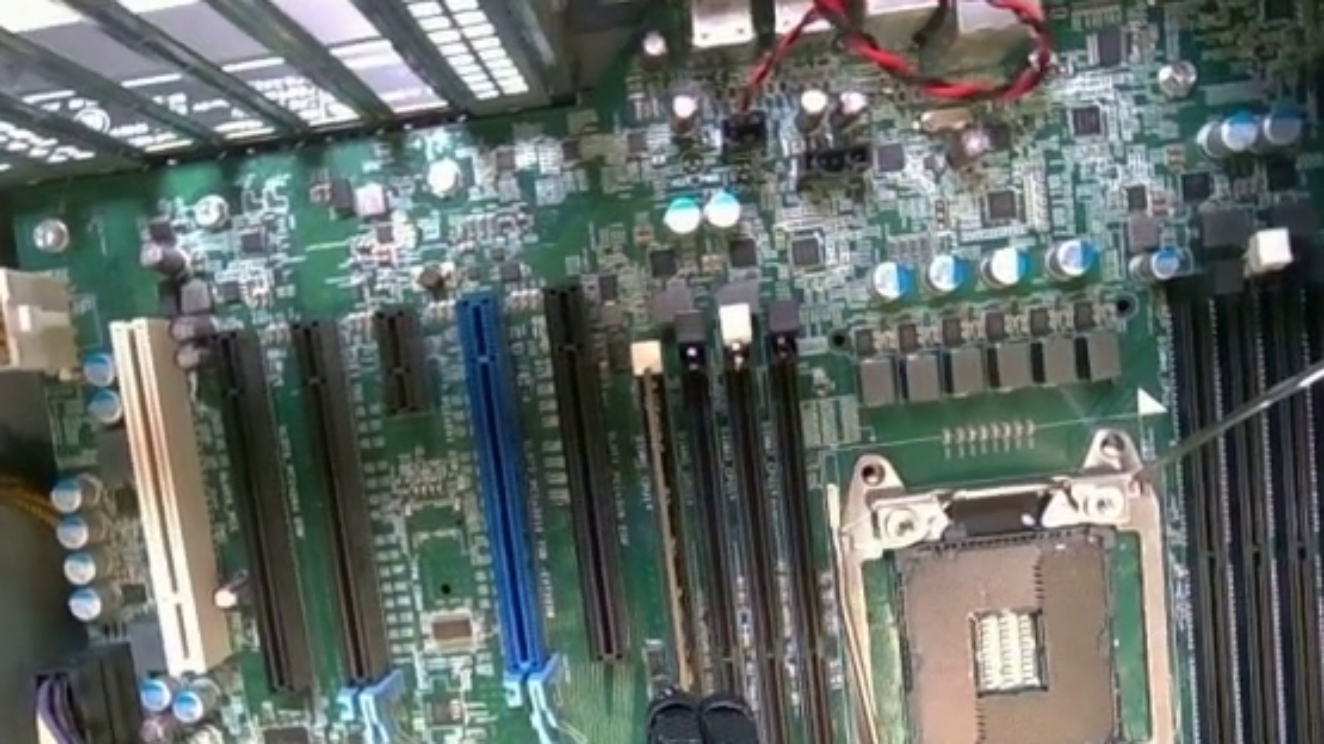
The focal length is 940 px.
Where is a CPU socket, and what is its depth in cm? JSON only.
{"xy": [1007, 647], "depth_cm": 22.7}
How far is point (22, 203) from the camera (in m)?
0.232
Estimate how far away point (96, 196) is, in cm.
23.1
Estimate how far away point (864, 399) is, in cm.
21.8
